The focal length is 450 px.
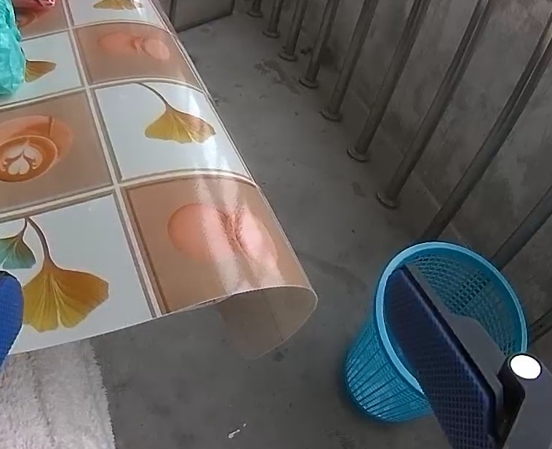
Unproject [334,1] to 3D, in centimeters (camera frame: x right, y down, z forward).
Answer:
(16.4, -55.5, 103.3)

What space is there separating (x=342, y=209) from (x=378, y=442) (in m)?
0.49

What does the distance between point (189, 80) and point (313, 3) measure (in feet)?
3.25

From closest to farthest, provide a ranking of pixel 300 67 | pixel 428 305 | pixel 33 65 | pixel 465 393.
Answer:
pixel 465 393, pixel 428 305, pixel 33 65, pixel 300 67

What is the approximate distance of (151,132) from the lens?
0.866 feet

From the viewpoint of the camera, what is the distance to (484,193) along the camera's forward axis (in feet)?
2.91

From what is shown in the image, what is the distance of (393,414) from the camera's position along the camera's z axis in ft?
2.06

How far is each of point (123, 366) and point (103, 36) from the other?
489mm

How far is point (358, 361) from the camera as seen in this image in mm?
646

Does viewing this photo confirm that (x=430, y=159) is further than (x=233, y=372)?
Yes

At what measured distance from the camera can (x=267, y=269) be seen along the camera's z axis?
0.23 m

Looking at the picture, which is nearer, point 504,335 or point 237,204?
point 237,204

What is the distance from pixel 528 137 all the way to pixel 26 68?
82.6cm

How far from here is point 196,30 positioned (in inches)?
50.90

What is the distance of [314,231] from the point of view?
889 mm

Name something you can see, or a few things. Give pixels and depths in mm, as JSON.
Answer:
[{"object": "blue basket", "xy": [376, 370], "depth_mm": 590}]

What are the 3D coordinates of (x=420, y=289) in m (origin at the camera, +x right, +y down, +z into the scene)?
(0.034, 0.016, 0.099)

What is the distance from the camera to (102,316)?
0.19 m
